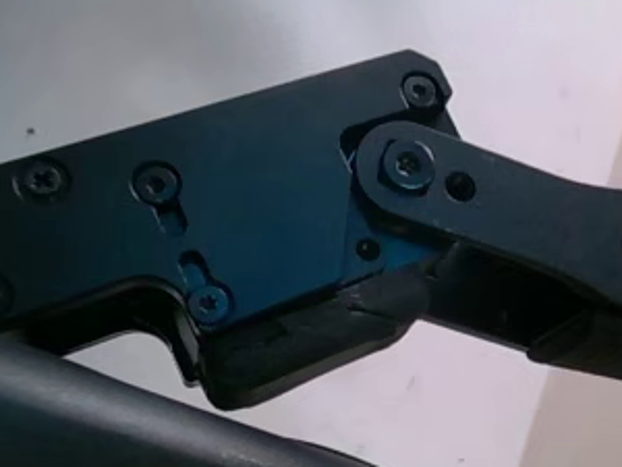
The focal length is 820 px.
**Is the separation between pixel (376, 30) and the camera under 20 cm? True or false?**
False.

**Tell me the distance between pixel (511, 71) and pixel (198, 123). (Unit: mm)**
Just about 454 mm.

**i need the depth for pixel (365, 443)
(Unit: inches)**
The camera is 16.7 in from pixel (365, 443).

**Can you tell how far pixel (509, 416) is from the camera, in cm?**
It's about 60.0 cm away.

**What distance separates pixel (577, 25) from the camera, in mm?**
602 mm or so.

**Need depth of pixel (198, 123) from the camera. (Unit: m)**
0.087 m or so.

